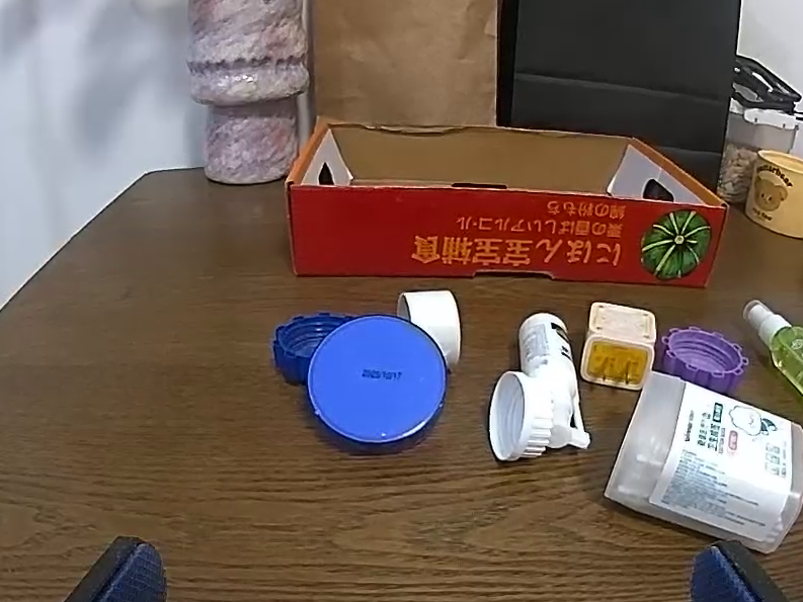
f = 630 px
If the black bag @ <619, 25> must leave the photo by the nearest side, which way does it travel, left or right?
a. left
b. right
b.
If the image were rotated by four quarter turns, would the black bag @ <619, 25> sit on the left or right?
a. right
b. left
a.
